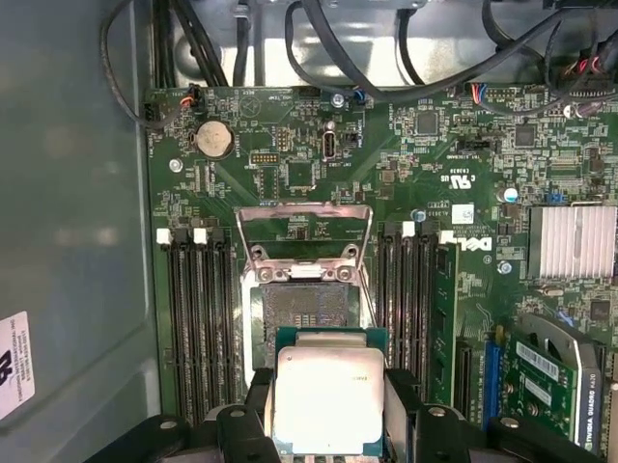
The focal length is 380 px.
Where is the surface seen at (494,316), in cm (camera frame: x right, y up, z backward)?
(11.7, -5.0, -23.8)

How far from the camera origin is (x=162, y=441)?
0.094 meters

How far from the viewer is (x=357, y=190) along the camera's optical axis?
0.229 m

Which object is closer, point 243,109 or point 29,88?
point 29,88

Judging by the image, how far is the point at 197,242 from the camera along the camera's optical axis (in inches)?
8.40

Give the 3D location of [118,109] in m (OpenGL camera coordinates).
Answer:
(-0.097, 0.066, -0.196)

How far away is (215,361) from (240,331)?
25mm

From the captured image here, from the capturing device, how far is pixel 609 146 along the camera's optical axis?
22.7 cm

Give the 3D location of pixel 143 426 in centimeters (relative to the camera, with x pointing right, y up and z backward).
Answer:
(-4.3, -5.0, -10.0)

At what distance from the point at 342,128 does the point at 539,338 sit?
15.5 cm

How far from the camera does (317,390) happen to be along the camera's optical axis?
0.500 ft

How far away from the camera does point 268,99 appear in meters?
0.223

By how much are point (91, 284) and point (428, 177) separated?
0.615ft

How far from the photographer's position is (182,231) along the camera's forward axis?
21.3cm

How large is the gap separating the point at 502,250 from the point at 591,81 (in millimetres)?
109

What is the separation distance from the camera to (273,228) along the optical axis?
23.1cm

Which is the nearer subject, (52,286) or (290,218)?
(52,286)

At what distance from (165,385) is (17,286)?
137 millimetres

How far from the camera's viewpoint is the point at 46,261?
0.140 meters

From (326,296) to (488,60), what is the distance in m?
0.161

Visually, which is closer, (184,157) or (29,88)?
(29,88)
